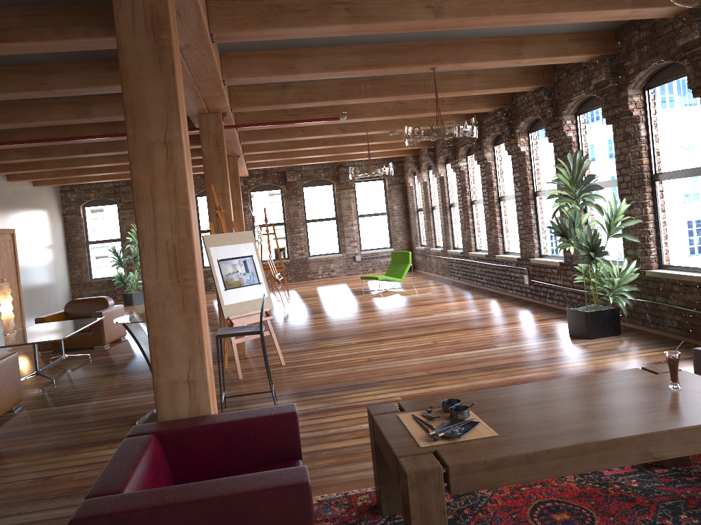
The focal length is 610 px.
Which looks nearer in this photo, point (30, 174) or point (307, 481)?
point (307, 481)

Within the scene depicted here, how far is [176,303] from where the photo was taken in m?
3.25

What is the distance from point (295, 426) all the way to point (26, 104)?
19.9 ft

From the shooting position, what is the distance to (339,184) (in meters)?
17.1

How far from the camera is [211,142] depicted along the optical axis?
7.58 metres

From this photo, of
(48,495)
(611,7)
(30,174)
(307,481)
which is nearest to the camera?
(307,481)

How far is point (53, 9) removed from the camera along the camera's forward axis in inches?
179

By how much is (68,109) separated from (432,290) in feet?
25.1

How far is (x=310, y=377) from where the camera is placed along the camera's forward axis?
20.5 ft

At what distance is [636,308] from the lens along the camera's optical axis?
6.96m

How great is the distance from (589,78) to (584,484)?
18.0ft

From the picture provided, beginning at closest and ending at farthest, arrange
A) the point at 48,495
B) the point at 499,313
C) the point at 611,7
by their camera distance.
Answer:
1. the point at 48,495
2. the point at 611,7
3. the point at 499,313

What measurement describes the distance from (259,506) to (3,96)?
5.40 metres

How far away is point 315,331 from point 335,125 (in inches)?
152

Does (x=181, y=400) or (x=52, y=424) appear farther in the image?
(x=52, y=424)

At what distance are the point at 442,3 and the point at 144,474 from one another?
13.4ft

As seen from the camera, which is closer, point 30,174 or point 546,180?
point 546,180

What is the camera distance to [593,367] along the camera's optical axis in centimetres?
555

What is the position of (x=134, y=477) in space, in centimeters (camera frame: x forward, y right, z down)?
(250, -89, 100)

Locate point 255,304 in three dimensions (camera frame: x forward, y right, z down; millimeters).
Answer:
(6852, -1071, 792)

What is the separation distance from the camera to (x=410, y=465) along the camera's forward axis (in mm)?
2415

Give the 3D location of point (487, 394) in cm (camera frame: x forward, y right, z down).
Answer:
(324, 73, 86)

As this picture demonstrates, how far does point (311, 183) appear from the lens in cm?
1715
